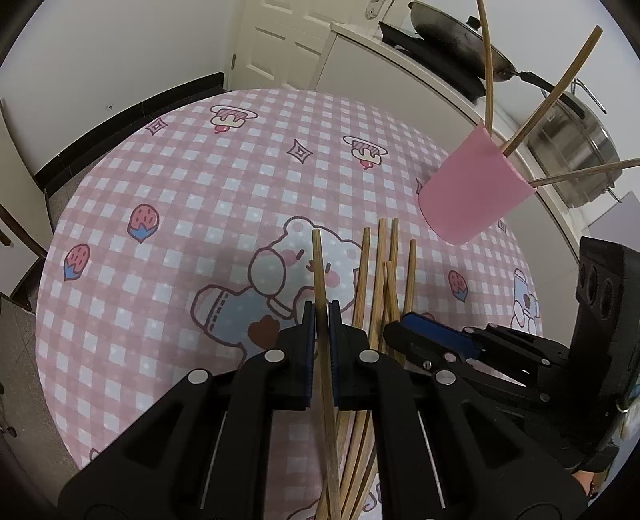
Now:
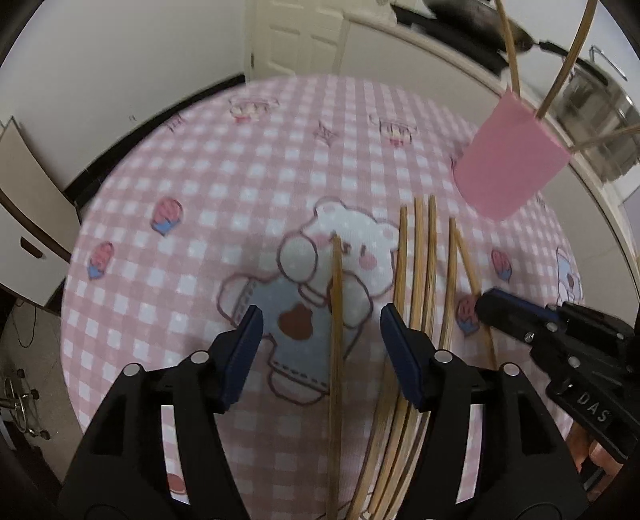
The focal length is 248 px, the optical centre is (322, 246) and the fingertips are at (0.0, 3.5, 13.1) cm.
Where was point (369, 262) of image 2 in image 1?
[332, 279]
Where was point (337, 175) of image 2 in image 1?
[308, 194]
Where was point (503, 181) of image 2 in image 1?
[466, 209]
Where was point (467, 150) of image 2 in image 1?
[434, 175]
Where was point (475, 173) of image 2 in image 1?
[439, 200]
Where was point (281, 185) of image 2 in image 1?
[254, 201]
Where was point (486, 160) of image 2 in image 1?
[451, 189]
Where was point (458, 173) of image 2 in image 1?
[422, 198]
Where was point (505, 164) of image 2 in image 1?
[469, 194]
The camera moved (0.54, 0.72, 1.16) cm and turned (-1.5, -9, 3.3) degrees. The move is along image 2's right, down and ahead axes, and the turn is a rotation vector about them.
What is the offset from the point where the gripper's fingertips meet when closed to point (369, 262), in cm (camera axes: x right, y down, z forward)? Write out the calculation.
Match in image 1: (332, 279)
Lens distortion: small
Without the rotation = (332, 279) rotated by (1.5, 9, -3.3) degrees = (373, 271)
Shift in y = 271 - 262 = 9 px, too small to triangulate
Estimated depth ≈ 15.8 cm
Right of the camera = (x - centre x) · depth / focal length = (369 - 322) · 15.8 / 248 = 3.0 cm
Down from the camera = (y - centre y) · depth / focal length = (262 - 246) · 15.8 / 248 = 1.0 cm
Offset = (right, down, depth) - fingertips = (3.0, 1.0, 15.8) - (0.0, 3.5, 13.1) = (3.0, -2.5, 2.7) cm
Would closing now pinch that exact spot? no
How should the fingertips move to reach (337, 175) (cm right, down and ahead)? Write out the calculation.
Match in image 1: (308, 194)
Lens distortion: too large to triangulate
Estimated depth ≈ 18.8 cm
Right of the camera = (x - centre x) · depth / focal length = (337 - 322) · 18.8 / 248 = 1.1 cm
Down from the camera = (y - centre y) · depth / focal length = (175 - 246) · 18.8 / 248 = -5.4 cm
Offset = (right, down, depth) - fingertips = (1.1, -5.4, 18.8) - (0.0, 3.5, 13.1) = (1.1, -8.9, 5.7) cm
Would closing now pinch that exact spot? no
